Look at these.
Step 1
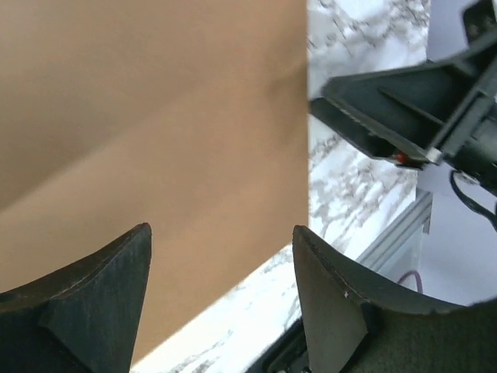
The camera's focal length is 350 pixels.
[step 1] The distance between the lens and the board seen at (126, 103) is 0.193 m.
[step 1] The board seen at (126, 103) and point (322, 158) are 0.231 m apart.
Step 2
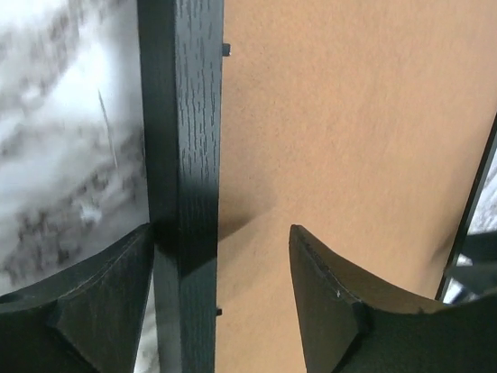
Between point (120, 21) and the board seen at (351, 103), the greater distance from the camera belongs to the board seen at (351, 103).
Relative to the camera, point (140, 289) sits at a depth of 0.122 m.
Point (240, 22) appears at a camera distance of 0.133 m.
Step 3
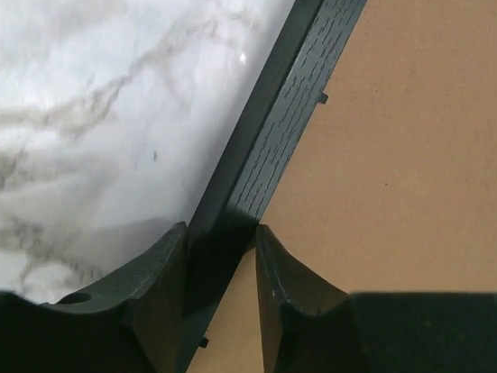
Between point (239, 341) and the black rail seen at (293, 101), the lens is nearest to the black rail seen at (293, 101).
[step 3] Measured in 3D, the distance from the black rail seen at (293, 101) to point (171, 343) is 0.099 m.
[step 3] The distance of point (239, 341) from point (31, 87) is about 0.150 m.
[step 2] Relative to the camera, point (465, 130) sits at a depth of 0.322 m.
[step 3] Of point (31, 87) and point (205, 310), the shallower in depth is point (31, 87).
